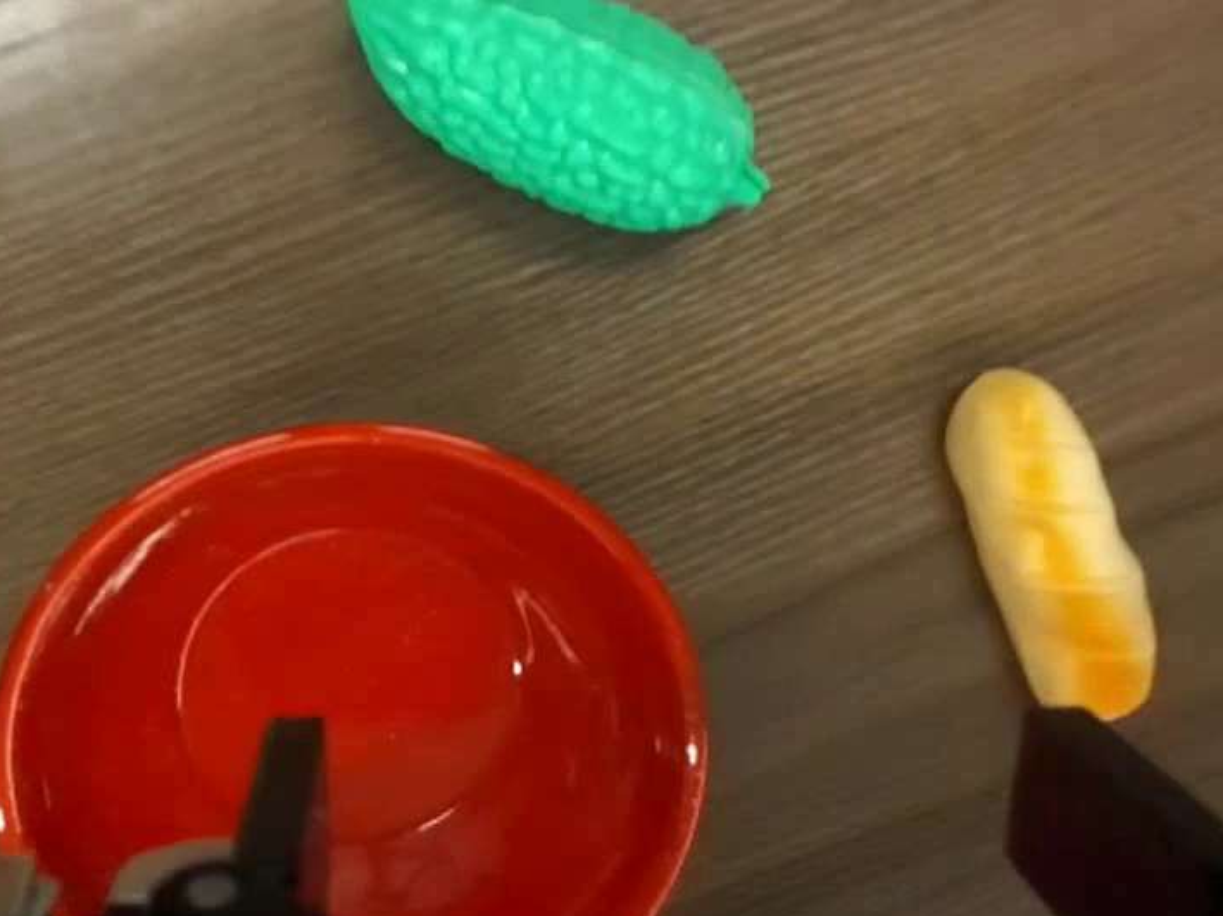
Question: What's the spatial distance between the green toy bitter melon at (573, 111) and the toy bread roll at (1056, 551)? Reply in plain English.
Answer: Roughly 6.5 inches in a straight line.

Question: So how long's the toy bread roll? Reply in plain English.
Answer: It's 4.0 inches long.

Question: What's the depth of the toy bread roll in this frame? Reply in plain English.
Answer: Roughly 12.6 inches.

